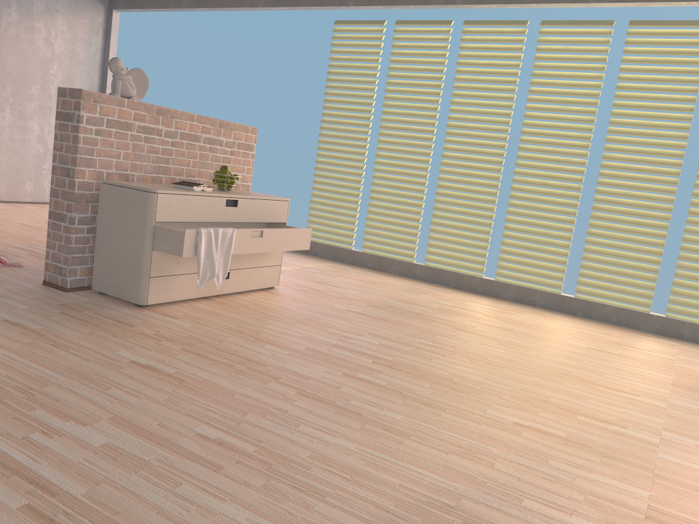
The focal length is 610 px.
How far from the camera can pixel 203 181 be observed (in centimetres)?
392

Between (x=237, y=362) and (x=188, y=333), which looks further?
(x=188, y=333)

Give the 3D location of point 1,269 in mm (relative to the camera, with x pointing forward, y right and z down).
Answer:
(3509, -2016, 42)

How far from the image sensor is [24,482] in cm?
143

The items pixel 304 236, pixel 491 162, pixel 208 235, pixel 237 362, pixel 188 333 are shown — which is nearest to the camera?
pixel 237 362

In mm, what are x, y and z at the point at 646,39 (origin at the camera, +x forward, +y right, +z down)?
(4381, 2147, -1608)

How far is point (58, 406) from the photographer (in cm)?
185

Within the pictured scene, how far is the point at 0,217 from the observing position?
5423mm

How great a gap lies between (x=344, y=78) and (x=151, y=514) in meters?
4.86

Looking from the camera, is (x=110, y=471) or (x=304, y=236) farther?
(x=304, y=236)

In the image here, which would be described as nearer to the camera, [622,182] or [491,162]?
[622,182]

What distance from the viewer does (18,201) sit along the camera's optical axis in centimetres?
665

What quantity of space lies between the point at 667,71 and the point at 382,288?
257cm

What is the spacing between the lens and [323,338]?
304cm

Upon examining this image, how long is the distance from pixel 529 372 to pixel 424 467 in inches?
52.7

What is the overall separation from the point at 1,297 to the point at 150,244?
2.43ft

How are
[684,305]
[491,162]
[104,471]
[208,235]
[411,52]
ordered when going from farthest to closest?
[411,52]
[491,162]
[684,305]
[208,235]
[104,471]

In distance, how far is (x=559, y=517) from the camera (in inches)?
63.9

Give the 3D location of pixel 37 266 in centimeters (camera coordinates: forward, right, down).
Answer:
(371, -191, 3)

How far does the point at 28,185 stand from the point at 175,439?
5993mm

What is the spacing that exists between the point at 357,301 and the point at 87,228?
5.63ft

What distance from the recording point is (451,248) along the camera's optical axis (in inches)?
205

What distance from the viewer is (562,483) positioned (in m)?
1.83
